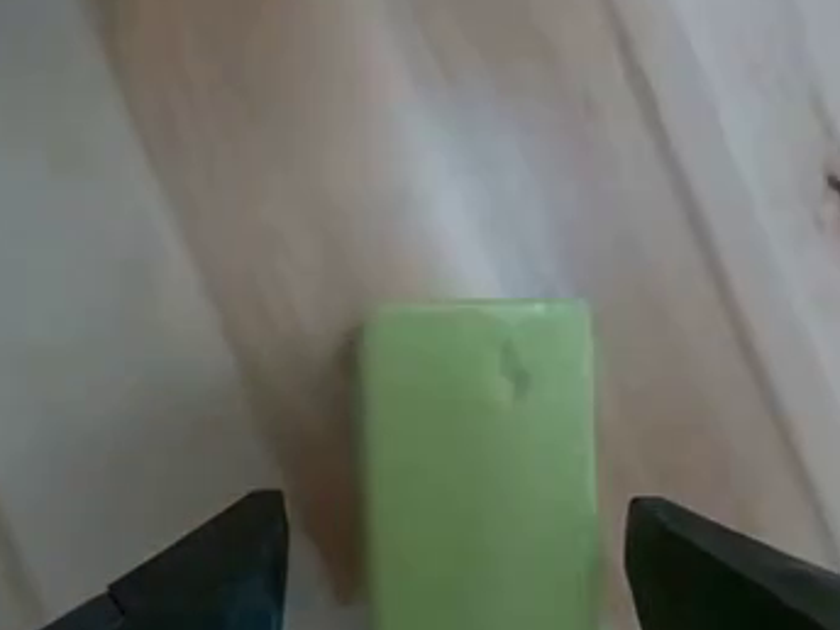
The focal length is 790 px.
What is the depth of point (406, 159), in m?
0.127
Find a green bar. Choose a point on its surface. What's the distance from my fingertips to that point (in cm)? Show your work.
Where the fingertips would meet: at (465, 527), depth ≈ 10.9 cm
Green bar: at (479, 421), depth ≈ 9.8 cm
Forward = object depth − fingertip depth = 9.8 − 10.9 = -1.1 cm
Right of the fingertips ≈ 0.1 cm
Down from the fingertips ≈ -1.5 cm
Total distance = √(forward² + right² + down²) = √((-1.1)² + 0.1² + (-1.5)²) = 1.9 cm
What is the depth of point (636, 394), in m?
0.129
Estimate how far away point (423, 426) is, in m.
0.098
